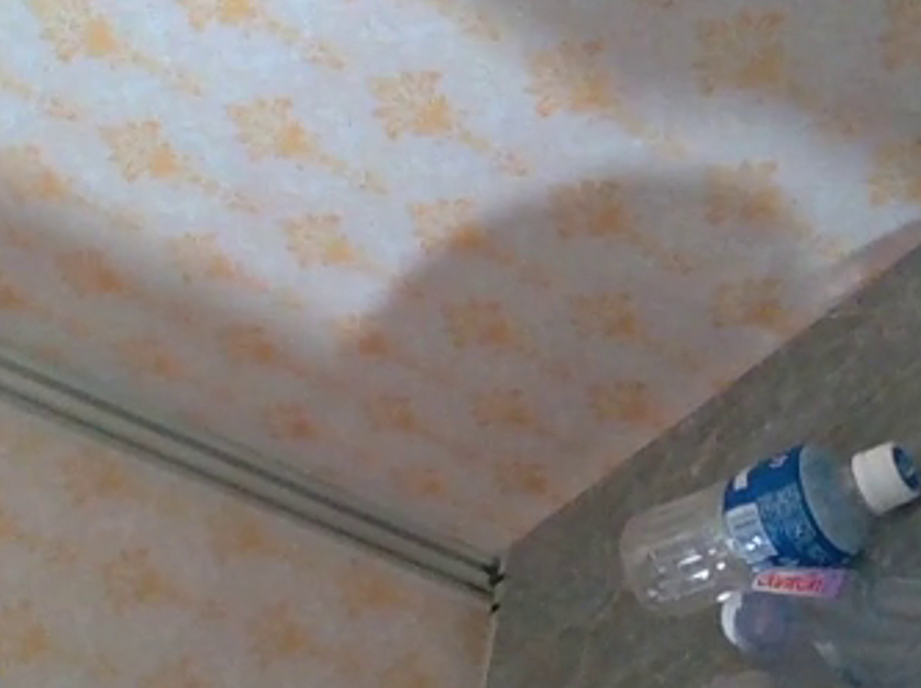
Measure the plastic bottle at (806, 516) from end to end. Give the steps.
True span: about 16.5 cm
Edges: (632, 590), (917, 470)
Apparent span = sqrt((917 - 632)^2 + (590 - 470)^2) = 309 px
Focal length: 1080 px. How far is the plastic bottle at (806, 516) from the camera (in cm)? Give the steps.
Distance = focal length * true span / apparent span = 1080 * 16.5 / 309 = 57.7 cm
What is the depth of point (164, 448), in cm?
89.5
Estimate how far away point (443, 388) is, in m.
0.822
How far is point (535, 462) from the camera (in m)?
0.877
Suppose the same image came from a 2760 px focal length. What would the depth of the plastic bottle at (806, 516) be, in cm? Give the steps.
Distance = focal length * true span / apparent span = 2760 * 16.5 / 309 = 147.4 cm
